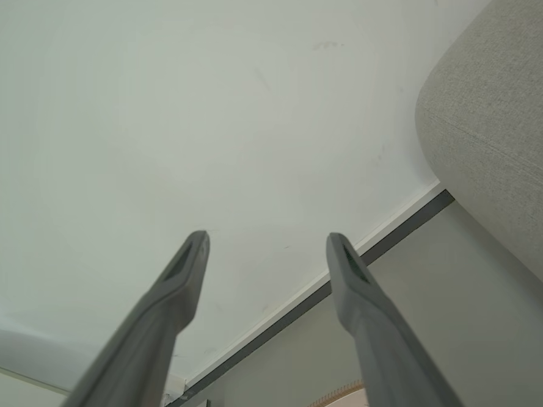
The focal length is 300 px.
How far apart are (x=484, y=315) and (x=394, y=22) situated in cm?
49.7

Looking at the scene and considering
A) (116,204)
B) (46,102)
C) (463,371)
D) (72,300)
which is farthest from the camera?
(72,300)

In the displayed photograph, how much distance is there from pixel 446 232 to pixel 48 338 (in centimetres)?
112.2

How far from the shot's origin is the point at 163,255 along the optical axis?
2.280 ft

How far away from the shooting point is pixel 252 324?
836 mm

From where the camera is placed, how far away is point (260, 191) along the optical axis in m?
0.619

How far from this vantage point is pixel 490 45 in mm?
293

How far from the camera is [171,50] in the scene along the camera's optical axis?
48.5 cm

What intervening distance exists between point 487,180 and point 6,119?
742 mm

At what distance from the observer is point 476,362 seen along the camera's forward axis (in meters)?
0.441

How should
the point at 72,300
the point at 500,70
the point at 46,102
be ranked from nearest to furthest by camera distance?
1. the point at 500,70
2. the point at 46,102
3. the point at 72,300

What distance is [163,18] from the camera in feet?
1.518

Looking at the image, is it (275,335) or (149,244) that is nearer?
(149,244)

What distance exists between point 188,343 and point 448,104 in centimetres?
88.3

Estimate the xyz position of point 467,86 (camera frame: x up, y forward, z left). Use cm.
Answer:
(11.9, 30.3, -19.9)

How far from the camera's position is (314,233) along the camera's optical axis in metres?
0.680

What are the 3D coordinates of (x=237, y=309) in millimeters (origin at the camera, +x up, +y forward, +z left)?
(-292, 802, 97)

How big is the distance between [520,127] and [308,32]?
0.350m

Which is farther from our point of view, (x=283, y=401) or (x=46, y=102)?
(x=283, y=401)

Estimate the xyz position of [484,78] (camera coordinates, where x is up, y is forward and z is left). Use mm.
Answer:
(120, 284, -204)

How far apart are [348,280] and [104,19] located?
55.9cm

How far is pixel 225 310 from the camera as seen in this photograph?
2.633 feet

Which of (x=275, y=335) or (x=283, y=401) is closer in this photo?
(x=283, y=401)
